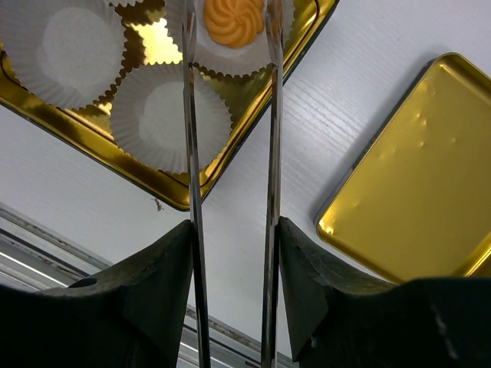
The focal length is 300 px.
Suppose someone pokes the white pleated paper cup @ 64,45 so it slides left in the picture; does it go away from the centre or toward the centre of the frame?
[a] toward the centre
[b] away from the centre
b

To remove the white pleated paper cup @ 64,45 from the shot by discarding one half, left or right, which half goes?
[a] left
[b] right
a

Would the gold tin @ 408,212 sit on the right once the photo is rotated through 180 degrees?
[a] no
[b] yes
a

